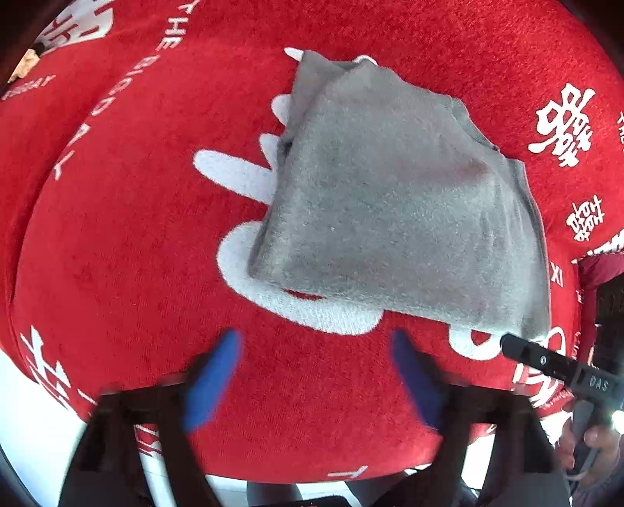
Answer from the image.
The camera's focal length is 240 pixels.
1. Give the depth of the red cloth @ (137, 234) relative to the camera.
0.144 meters
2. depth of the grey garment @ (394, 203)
0.173 meters
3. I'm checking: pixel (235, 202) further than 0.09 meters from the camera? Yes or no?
Yes
